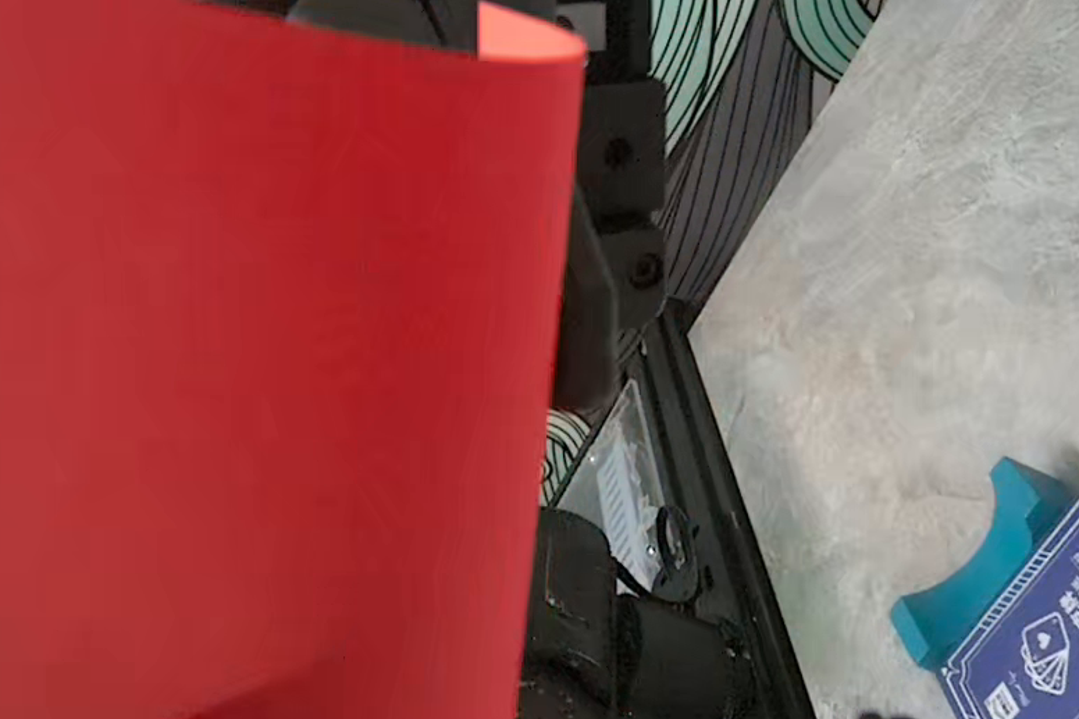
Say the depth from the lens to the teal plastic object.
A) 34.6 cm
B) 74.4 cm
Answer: A
